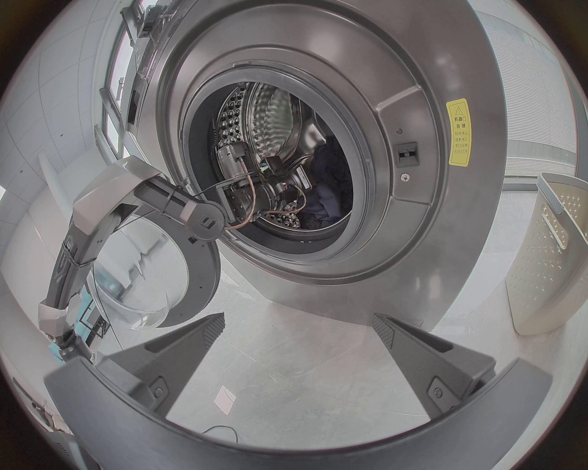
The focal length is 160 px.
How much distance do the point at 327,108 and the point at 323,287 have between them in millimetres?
320

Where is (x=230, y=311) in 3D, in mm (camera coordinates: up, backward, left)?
(-372, -697, 315)

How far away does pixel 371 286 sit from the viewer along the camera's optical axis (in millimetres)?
263

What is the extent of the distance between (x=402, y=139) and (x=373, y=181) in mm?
49

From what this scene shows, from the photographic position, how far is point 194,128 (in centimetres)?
18.8

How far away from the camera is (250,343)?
52.1 centimetres

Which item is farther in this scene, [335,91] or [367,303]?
[367,303]

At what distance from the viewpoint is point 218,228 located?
0.665 feet

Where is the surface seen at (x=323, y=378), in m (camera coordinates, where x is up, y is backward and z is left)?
(-0.405, -0.345, -0.079)

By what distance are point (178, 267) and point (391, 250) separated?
43.1 centimetres

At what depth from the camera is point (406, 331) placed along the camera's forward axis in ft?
0.20

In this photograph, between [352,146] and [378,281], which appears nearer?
[352,146]

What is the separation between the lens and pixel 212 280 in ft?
1.24

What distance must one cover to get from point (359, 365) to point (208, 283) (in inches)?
18.23

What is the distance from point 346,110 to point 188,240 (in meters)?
0.37

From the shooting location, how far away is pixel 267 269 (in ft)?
1.31

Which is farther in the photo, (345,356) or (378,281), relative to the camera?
(345,356)

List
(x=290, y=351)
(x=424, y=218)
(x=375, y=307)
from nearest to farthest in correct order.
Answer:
(x=424, y=218) < (x=375, y=307) < (x=290, y=351)

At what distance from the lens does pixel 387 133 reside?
111mm

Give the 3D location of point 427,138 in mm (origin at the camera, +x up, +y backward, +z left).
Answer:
(78, -93, -108)

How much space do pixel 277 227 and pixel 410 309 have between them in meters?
0.35

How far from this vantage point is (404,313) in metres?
0.28

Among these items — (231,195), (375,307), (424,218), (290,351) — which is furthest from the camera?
(290,351)
